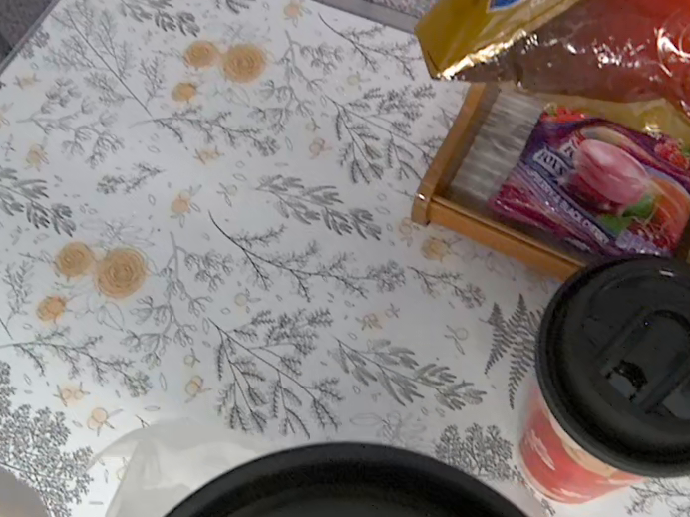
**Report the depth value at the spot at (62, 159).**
Roughly 555 millimeters.

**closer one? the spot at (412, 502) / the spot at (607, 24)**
The spot at (412, 502).

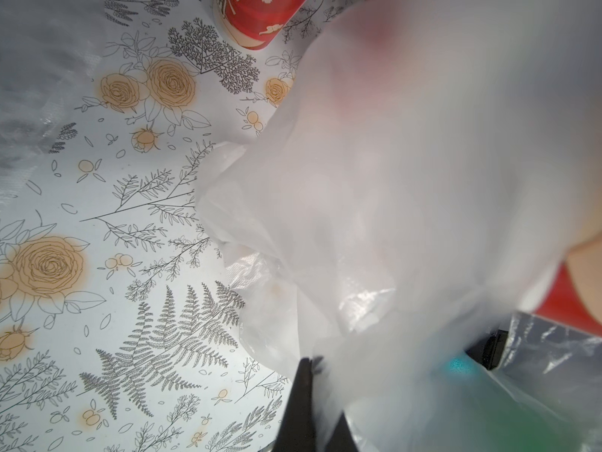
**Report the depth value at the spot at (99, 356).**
Roughly 219 millimeters.

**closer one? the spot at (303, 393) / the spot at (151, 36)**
The spot at (303, 393).

